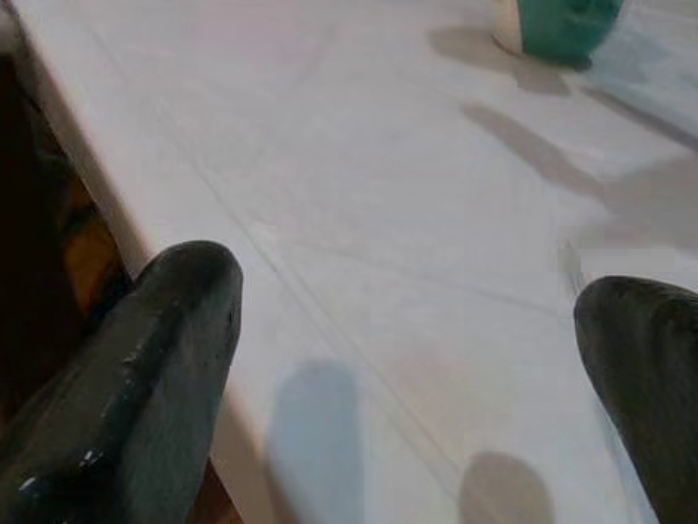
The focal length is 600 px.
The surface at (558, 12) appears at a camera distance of 32 cm.
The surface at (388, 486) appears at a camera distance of 12 cm.
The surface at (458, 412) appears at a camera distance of 14 cm.
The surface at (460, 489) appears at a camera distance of 12 cm.
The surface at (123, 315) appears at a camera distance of 8 cm.
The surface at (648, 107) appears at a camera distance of 31 cm.
